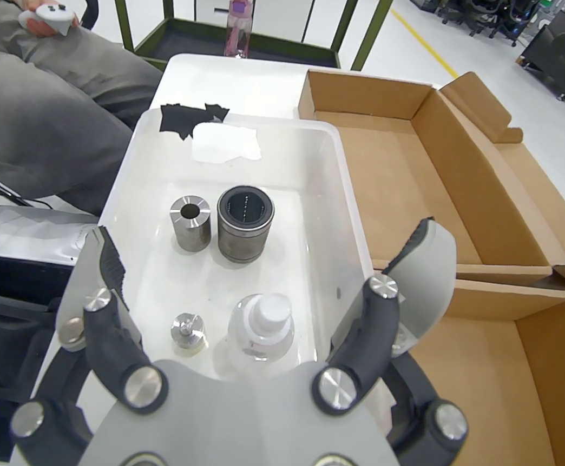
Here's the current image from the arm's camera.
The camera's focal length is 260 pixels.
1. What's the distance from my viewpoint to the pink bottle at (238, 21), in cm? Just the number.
69.5
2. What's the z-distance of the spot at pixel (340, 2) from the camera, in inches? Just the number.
115.8
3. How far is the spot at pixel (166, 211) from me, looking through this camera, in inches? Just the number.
11.5
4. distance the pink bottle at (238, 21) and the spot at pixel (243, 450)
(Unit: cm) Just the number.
93.5
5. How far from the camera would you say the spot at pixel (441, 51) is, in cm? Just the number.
255.8
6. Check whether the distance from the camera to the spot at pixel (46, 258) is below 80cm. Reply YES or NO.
YES
